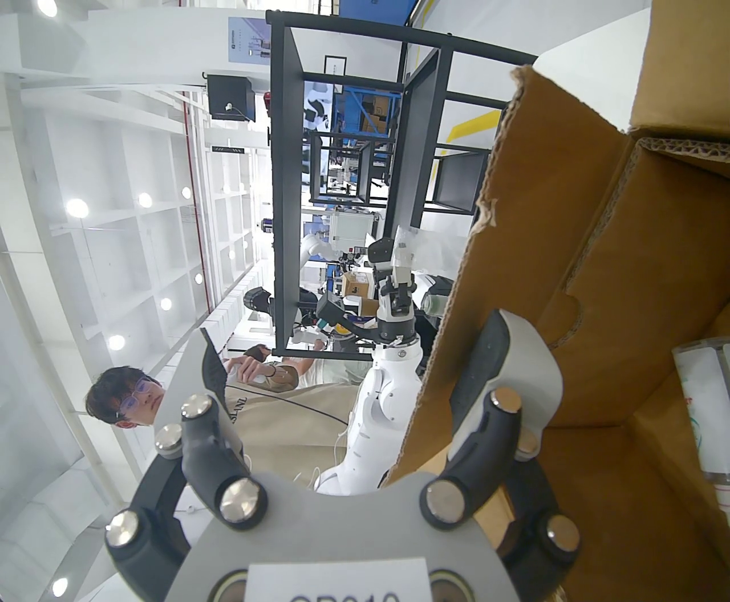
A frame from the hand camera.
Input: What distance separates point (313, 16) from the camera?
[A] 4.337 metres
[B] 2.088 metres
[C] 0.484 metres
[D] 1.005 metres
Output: C
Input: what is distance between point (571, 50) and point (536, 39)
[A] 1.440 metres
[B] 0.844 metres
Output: A
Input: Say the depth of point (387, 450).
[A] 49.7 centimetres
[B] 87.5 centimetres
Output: A
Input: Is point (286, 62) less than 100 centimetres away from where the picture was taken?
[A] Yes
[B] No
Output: A
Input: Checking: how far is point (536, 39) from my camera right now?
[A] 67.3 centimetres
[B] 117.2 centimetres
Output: B
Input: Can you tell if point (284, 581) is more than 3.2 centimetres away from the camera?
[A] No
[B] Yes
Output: B
